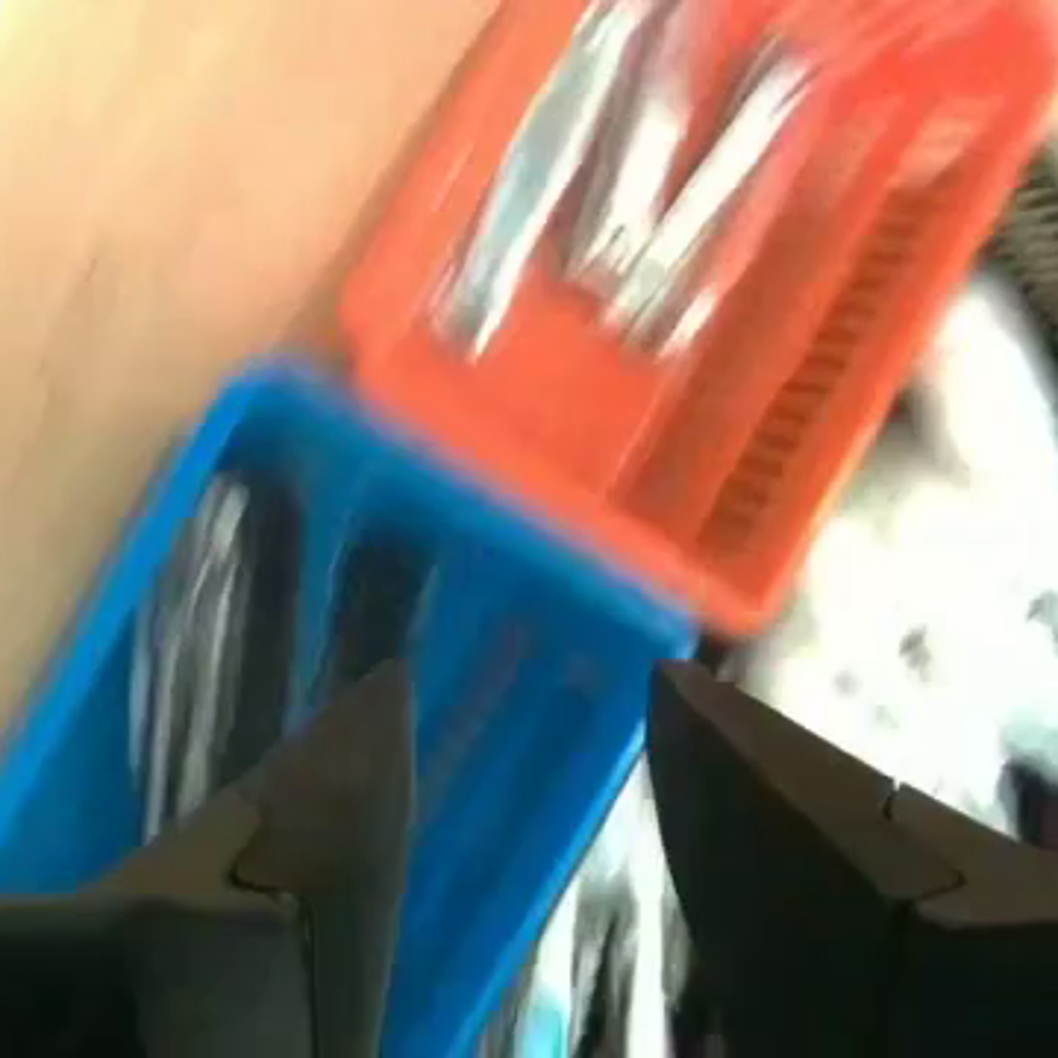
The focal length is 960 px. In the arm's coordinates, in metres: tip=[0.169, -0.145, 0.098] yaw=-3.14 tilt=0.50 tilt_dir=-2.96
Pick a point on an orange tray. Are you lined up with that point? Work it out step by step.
Orange tray: pixel (677, 456)
Where the gripper would land: (301, 537)
Gap right in the picture ≈ 0.101 m
Gap up in the picture ≈ 0.005 m
Picture right, in the arm's axes = (cos(yaw), sin(yaw)) = (cos(-3.14), sin(-3.14)) = (-1.000, -0.002)
Picture up, in the arm's axes = (-sin(yaw), cos(yaw)) = (0.002, -1.000)
Move = gap right · picture right + gap up · picture up = 0.101 · (-1.000, -0.002) + 0.005 · (0.002, -1.000) = (-0.101, -0.005) m
New position = tip + move = (0.169, -0.145) + (-0.101, -0.005) = (0.068, -0.150) m
Length of the move = √((-0.101)² + (-0.005)²) = 0.101 m
Lined up (within 0.02 m)? 0.101 ≥ 0.02, so no
